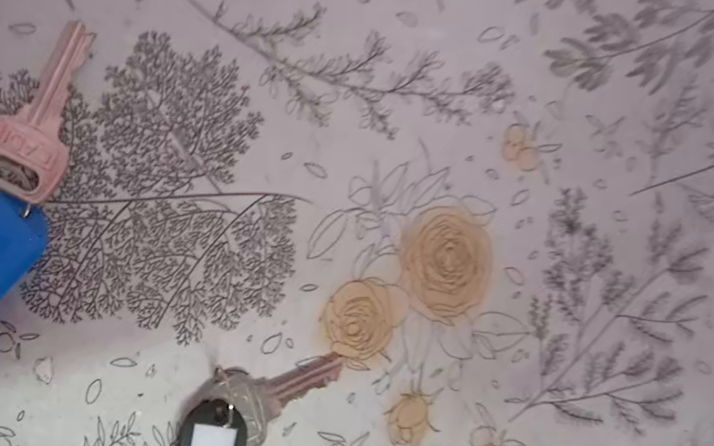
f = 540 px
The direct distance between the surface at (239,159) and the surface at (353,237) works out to 1.9 inches.
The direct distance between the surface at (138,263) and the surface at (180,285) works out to 0.6 inches.
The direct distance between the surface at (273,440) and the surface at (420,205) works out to 3.7 inches.
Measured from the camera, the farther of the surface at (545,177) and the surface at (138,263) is the surface at (545,177).
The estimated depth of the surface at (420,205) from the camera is 8.4 inches.
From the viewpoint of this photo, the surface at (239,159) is 7.0 inches away.
